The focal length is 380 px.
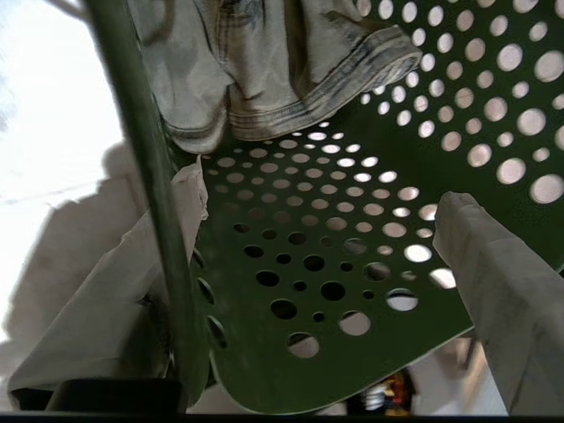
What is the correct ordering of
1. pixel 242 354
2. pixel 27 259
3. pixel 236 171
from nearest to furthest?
pixel 242 354
pixel 236 171
pixel 27 259

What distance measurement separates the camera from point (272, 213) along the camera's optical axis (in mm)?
261

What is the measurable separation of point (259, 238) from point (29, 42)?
0.266m

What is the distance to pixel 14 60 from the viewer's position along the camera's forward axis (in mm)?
324

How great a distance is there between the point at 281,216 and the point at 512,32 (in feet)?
0.588

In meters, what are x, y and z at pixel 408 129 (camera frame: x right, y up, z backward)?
(0.095, 0.062, -0.284)

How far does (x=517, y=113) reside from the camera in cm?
22.4

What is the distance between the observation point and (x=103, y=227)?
1.426 ft

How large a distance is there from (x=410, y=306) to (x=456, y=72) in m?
0.157

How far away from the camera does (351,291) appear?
217 mm

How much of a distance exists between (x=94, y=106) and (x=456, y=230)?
36.3cm

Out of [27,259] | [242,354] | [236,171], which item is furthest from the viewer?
[27,259]

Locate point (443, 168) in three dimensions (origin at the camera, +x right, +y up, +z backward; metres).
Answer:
(0.111, 0.030, -0.259)

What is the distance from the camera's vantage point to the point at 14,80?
331mm

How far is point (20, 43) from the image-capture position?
1.052 ft

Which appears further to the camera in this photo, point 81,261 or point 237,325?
point 81,261

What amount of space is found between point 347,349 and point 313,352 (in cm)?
1.8

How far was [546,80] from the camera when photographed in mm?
213

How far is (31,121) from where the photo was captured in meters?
0.352

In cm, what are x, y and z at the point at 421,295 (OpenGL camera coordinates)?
(8.0, -4.8, -21.7)

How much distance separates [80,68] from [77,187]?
12.1 centimetres

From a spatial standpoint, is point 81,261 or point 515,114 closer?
point 515,114

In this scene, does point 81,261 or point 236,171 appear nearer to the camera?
point 236,171
